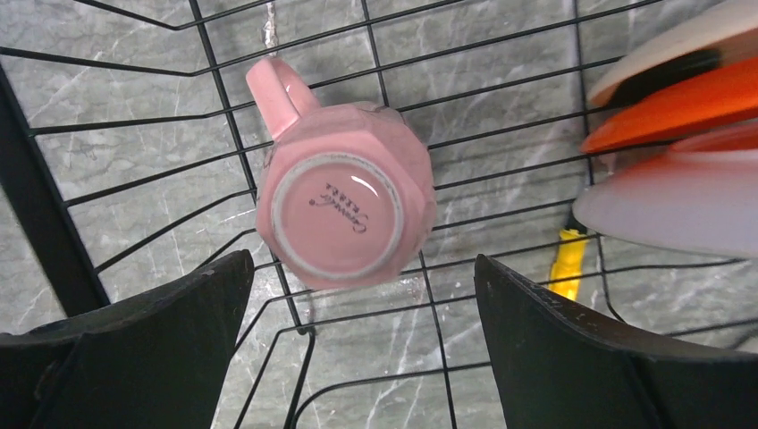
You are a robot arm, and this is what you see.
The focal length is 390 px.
Should someone behind the camera, looking the same way, grab the dish rack at (40, 207) with their right or left hand if they want to reach across their body?
Right
If only the left half of the picture were blacked out, would the dish rack at (40, 207) be mostly blacked out too?
Yes
